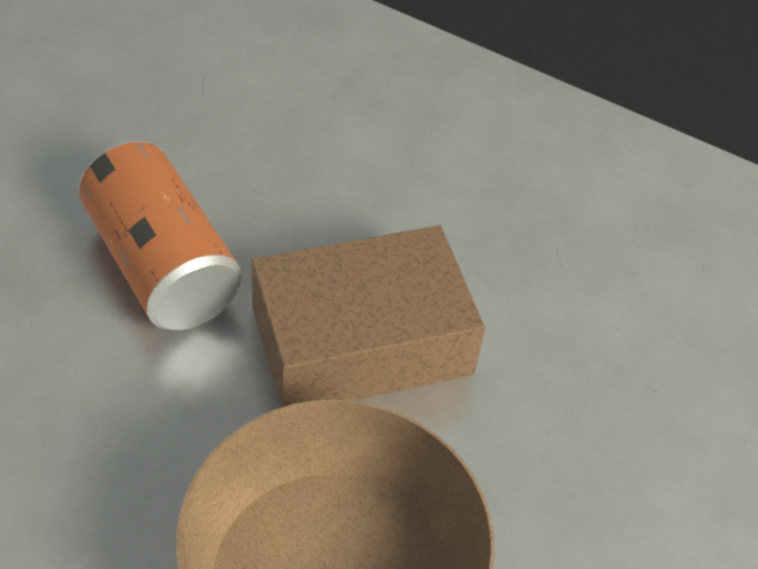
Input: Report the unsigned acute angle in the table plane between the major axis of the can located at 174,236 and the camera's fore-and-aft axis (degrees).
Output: 36°.
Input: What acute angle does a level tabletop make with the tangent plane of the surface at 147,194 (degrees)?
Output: 3°.
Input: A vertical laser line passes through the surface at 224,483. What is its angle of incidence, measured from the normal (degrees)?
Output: 76°.
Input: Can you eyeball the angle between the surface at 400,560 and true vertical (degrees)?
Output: 90°.
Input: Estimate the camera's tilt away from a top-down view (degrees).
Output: 39°.
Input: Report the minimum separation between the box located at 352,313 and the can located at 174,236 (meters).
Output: 0.007 meters.
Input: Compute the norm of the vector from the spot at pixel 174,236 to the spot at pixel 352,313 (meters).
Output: 0.122 meters.
